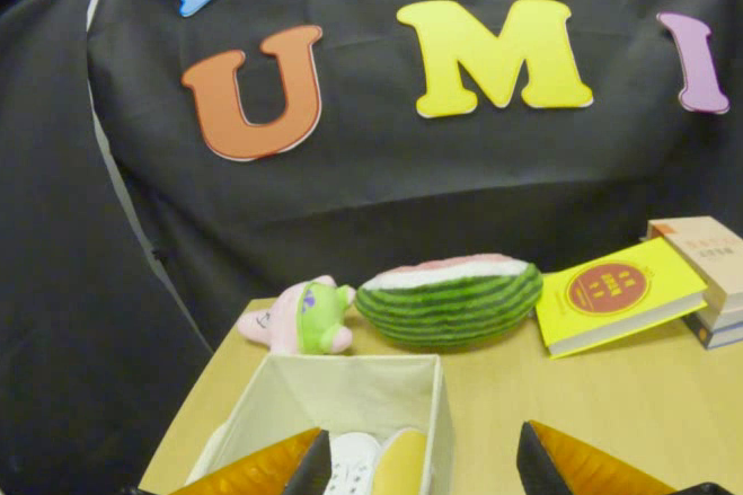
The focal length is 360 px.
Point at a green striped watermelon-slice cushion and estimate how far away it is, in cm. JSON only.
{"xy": [451, 299], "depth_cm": 49.5}
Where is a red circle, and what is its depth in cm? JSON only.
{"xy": [617, 293], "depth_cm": 52.1}
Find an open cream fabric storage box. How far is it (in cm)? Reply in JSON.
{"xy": [412, 380], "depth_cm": 34.1}
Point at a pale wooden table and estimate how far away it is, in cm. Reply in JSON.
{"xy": [682, 408], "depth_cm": 37.5}
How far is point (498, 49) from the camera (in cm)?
52.7
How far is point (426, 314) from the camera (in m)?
0.505
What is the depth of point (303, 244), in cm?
76.5
